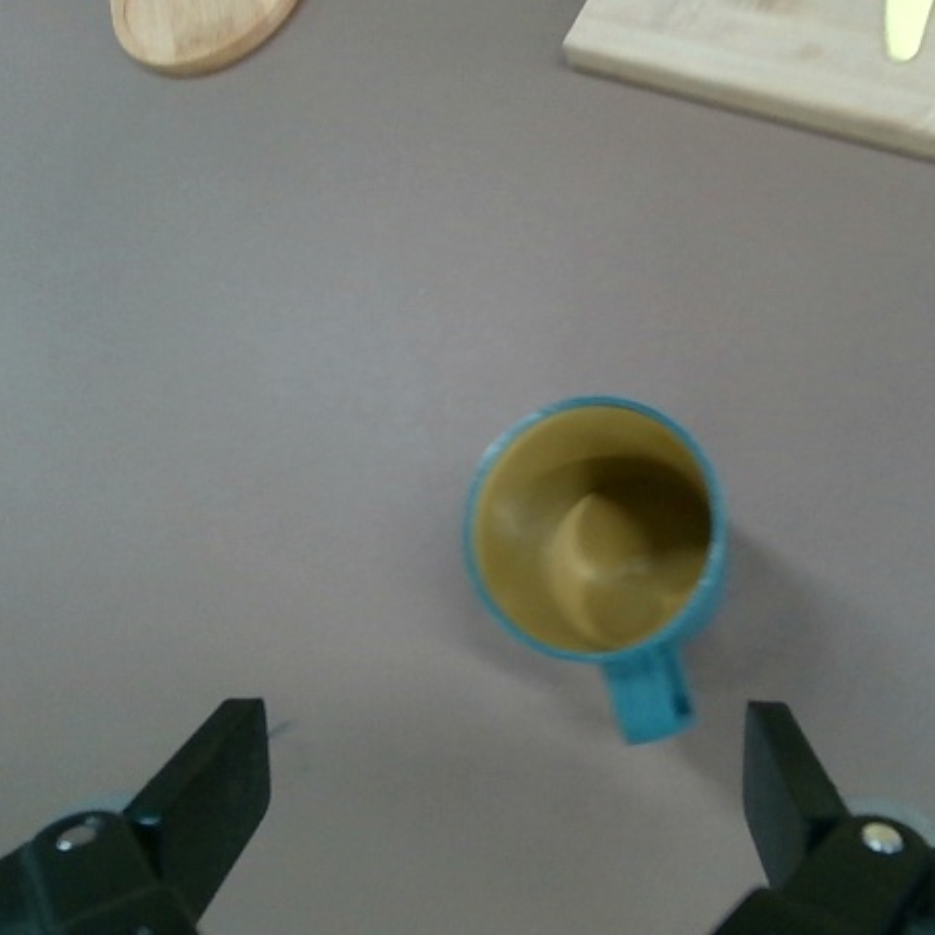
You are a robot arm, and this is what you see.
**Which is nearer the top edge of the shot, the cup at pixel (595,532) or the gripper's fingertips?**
the cup at pixel (595,532)

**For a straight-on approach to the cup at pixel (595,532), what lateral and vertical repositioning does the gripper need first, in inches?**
1 inch right, 0 inches up

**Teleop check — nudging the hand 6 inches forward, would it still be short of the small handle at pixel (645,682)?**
no

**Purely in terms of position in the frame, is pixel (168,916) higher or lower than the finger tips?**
lower

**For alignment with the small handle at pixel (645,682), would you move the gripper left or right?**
right

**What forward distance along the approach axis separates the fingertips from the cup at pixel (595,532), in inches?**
7 inches

